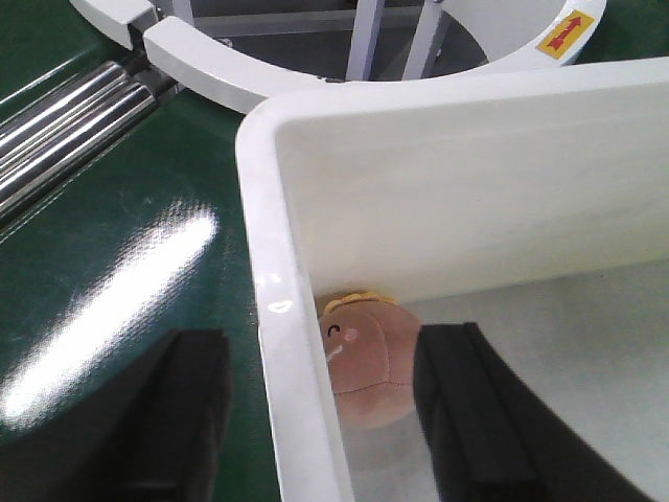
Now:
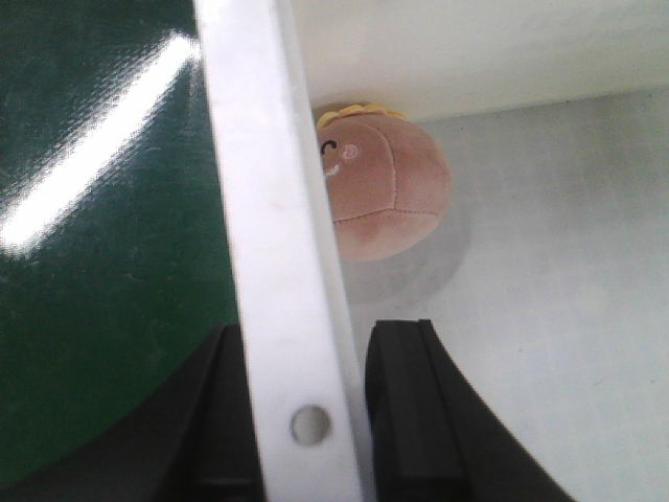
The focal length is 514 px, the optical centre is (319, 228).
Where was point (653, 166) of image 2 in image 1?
[612, 337]
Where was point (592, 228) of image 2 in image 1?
[566, 394]
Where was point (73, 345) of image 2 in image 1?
out of view
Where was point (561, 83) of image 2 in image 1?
[518, 271]
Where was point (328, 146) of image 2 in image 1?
[333, 330]
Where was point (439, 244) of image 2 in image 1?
hidden
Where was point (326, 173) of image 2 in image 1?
[330, 353]
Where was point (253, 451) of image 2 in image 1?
out of view
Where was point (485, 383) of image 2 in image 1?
out of view
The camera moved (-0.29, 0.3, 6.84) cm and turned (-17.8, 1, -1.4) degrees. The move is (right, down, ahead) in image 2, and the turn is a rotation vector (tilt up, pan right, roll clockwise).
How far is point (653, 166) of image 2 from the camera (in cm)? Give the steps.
In image 1: (612, 337)
Lens distortion: small
Corrected for the turn = (612, 337) rotated by (17.8, -1, 1.4) degrees = (594, 182)
Parallax in x = 594 − 653 = -59 px
Pixels from centre = 594 − 319 = 275 px
Depth = (focal length × move right − pixels from centre × move ahead) ÷ parallax = (514 × (-0.29) − 275 × 6.84) ÷ (-59) = (-149.06 − 1881) ÷ (-59) = -2030.06 ÷ (-59) = 34.4 cm
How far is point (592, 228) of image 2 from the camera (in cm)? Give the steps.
In image 1: (566, 394)
Lens distortion: small
Corrected for the turn = (566, 394) rotated by (17.8, -1, 1.4) degrees = (541, 234)
Parallax in x = 541 − 592 = -51 px
Pixels from centre = 541 − 319 = 222 px
Depth = (focal length × move right − pixels from centre × move ahead) ÷ parallax = (514 × (-0.29) − 222 × 6.84) ÷ (-51) = (-149.06 − 1518.48) ÷ (-51) = -1667.54 ÷ (-51) = 32.7 cm
